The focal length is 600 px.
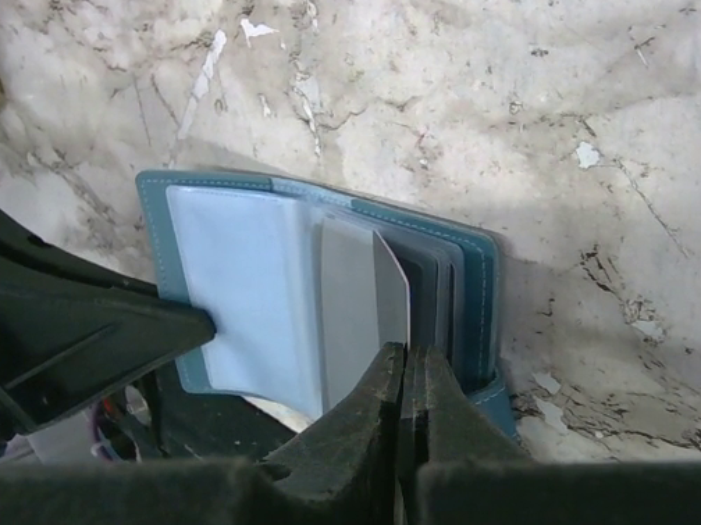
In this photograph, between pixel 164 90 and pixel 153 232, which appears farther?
pixel 164 90

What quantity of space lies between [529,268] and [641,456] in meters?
0.060

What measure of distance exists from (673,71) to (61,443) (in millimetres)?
586

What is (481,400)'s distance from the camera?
0.171 meters

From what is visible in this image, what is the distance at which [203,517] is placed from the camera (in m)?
0.033

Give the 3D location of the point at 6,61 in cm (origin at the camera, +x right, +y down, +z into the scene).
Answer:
(-20.5, -12.1, 39.9)

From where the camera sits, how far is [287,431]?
11.64 inches

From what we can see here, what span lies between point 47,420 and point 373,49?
0.199m

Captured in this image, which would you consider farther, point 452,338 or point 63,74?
point 63,74

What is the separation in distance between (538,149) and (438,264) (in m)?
0.043

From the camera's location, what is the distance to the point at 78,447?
1.861 feet

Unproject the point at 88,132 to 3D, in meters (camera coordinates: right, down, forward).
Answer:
(-0.138, -0.069, 0.347)

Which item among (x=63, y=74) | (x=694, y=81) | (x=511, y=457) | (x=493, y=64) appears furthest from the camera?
(x=63, y=74)

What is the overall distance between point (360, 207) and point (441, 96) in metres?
0.049

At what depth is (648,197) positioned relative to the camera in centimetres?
13.1

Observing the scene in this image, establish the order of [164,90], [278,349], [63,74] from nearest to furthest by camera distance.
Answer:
[278,349]
[164,90]
[63,74]

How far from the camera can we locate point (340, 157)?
0.205 m

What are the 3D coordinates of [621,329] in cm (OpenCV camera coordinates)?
(6.9, 1.7, 14.6)

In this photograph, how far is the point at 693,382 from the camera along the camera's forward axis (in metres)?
0.136

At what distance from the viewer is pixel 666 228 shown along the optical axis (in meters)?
0.130

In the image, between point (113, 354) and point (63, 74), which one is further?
point (63, 74)

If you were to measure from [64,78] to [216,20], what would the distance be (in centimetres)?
15.2

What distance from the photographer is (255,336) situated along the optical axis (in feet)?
0.828
